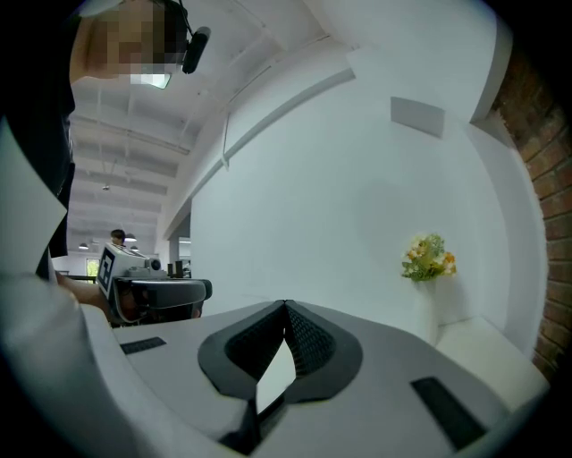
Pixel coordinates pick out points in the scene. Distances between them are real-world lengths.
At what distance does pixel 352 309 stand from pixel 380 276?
176mm

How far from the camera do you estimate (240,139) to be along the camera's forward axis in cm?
98.3

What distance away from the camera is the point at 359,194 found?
0.50 metres

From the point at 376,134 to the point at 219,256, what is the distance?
1.31 meters

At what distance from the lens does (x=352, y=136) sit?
1.728 ft

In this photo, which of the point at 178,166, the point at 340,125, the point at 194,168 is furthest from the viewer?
the point at 178,166

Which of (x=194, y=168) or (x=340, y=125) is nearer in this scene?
(x=340, y=125)

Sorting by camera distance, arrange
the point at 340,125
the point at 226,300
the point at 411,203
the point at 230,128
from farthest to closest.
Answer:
the point at 230,128
the point at 226,300
the point at 340,125
the point at 411,203

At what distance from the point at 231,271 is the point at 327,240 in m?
0.74

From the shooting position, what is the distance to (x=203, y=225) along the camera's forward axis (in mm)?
1319

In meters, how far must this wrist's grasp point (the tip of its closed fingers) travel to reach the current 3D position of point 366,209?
0.51

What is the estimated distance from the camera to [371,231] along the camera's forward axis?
46.8cm

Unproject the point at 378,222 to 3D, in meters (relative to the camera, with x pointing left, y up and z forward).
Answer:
(-0.348, 0.029, 0.455)

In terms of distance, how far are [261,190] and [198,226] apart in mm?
1042

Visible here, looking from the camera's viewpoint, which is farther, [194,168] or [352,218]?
[194,168]

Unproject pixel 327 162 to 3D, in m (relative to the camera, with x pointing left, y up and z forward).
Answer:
(-0.196, 0.324, 0.593)

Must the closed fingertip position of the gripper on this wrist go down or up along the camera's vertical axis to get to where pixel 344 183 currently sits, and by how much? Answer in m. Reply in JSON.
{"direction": "up", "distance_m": 0.253}

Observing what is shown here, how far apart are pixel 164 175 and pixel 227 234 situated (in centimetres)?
328.5

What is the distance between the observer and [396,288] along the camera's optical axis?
38.9cm

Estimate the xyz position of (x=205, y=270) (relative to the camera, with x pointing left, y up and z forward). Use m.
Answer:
(0.831, -0.414, 1.227)

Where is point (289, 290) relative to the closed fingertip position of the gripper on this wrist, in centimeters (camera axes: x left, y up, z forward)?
(-1.9, -25.3, 54.7)

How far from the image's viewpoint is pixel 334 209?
0.56 meters

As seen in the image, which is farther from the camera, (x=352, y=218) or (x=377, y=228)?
(x=352, y=218)

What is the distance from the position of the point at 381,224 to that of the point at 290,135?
2.353ft

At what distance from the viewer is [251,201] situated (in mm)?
875

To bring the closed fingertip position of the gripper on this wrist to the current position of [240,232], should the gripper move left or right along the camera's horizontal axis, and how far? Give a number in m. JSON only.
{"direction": "left", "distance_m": 0.313}

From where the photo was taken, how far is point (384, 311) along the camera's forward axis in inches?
15.76
